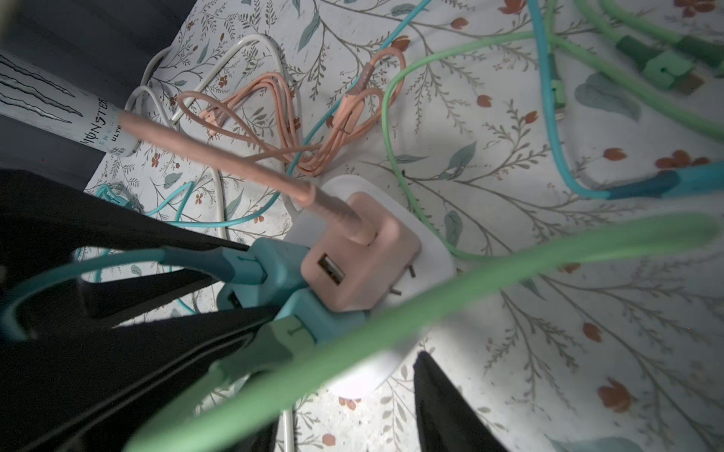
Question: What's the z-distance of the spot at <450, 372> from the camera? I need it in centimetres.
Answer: 13.8

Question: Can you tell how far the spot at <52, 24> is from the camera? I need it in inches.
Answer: 12.0

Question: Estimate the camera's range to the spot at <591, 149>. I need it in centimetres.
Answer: 13.1

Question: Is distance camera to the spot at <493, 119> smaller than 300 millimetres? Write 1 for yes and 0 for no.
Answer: 1

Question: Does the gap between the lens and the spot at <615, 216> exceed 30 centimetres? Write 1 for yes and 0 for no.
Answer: 0

